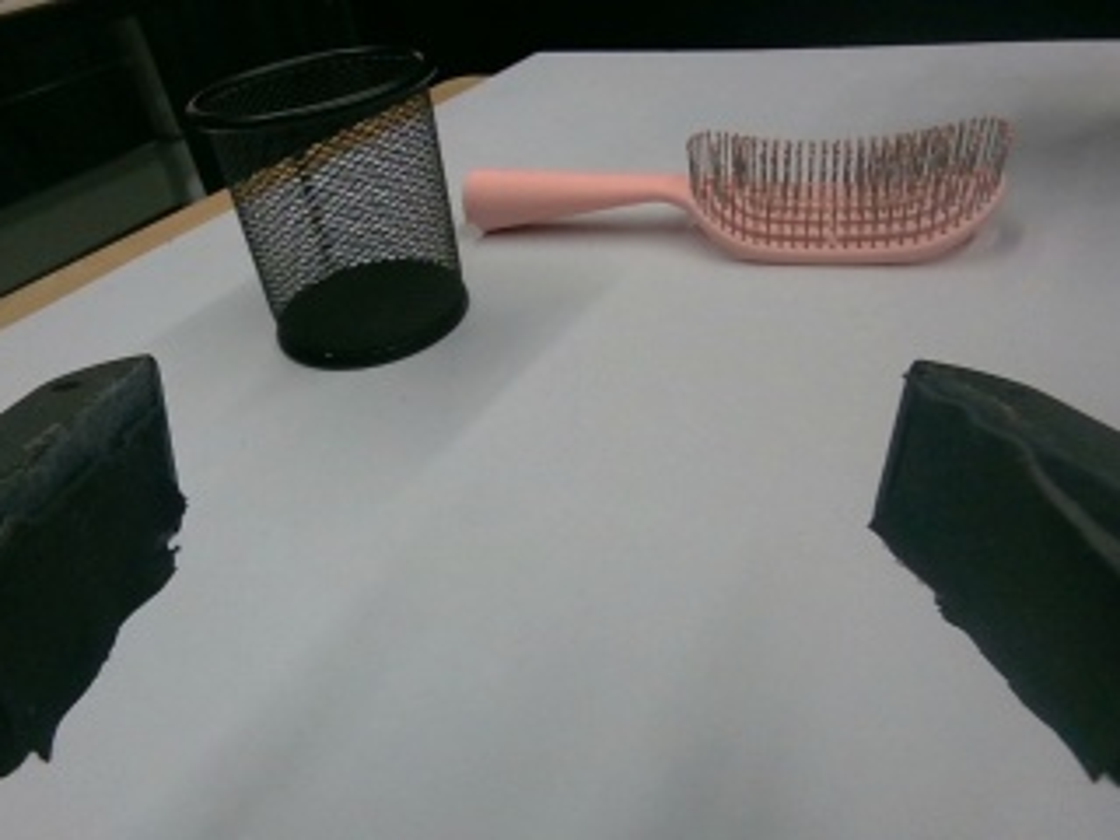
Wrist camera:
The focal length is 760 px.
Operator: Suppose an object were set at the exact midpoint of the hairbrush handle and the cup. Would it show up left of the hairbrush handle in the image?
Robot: Yes.
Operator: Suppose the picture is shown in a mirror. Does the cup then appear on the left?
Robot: No.
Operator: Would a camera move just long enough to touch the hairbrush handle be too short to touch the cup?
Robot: No.
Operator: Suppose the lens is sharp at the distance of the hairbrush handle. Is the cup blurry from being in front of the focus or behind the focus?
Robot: In front of the focus.
